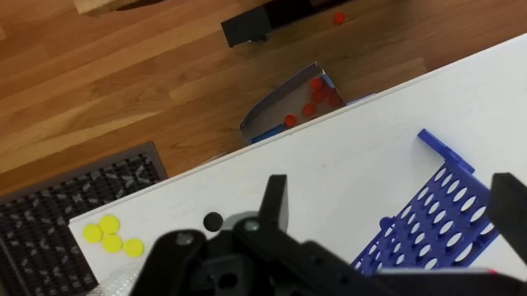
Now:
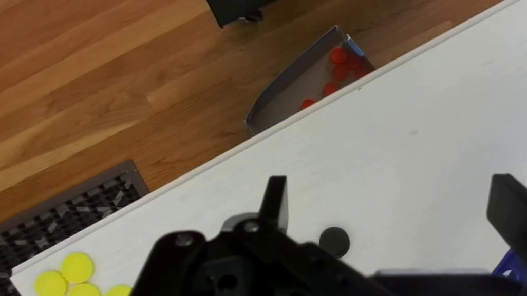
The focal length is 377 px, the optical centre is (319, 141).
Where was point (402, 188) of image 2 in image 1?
[313, 200]
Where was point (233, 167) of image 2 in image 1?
[209, 174]
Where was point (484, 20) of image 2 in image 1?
[372, 102]
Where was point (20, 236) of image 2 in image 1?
[61, 191]
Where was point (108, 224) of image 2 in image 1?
[132, 199]
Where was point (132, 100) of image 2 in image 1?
[158, 94]
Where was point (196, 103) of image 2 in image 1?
[208, 102]
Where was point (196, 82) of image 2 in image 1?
[209, 86]
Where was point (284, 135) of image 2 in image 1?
[242, 158]
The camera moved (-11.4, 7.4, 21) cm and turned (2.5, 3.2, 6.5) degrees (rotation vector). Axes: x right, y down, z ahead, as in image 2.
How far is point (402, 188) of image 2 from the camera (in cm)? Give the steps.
In image 1: (313, 200)
Lens distortion: small
With the camera's turn undone = (313, 200) rotated by (-2.5, -3.2, -6.5) degrees = (300, 219)
Shift in x = 300 - 402 = -102 px
Pixels from centre = 300 - 319 = -19 px
Depth = (focal length * move right - pixels from centre * move ahead) / shift = (377 * (-11.4) - (-19) * 21) / (-102) = (-4297.8 - (-399)) / (-102) = -3898.8 / (-102) = 38.2 cm
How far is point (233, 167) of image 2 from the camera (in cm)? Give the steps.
In image 1: (209, 174)
Lens distortion: small
With the camera's turn undone = (209, 174) rotated by (-2.5, -3.2, -6.5) degrees = (191, 205)
Shift in x = 191 - 233 = -42 px
Pixels from centre = 191 - 319 = -128 px
Depth = (focal length * move right - pixels from centre * move ahead) / shift = (377 * (-11.4) - (-128) * 21) / (-42) = (-4297.8 - (-2688)) / (-42) = -1609.8 / (-42) = 38.3 cm
